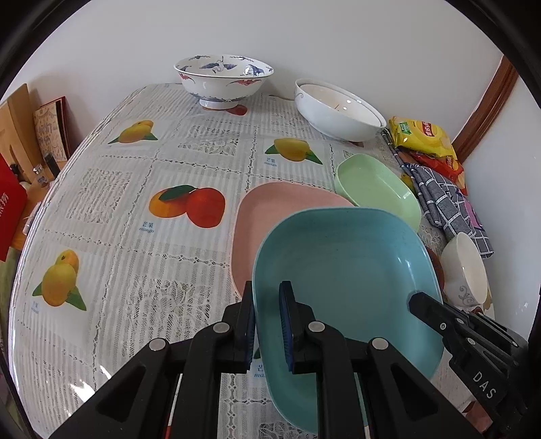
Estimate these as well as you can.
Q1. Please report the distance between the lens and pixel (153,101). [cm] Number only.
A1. 30.1

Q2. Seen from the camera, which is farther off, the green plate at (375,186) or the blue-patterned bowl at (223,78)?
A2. green plate

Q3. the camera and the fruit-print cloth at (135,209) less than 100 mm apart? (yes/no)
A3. No

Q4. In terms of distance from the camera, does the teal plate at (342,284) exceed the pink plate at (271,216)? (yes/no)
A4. No

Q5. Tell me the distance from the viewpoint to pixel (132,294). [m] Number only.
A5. 0.148

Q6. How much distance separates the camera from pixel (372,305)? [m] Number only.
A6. 0.141

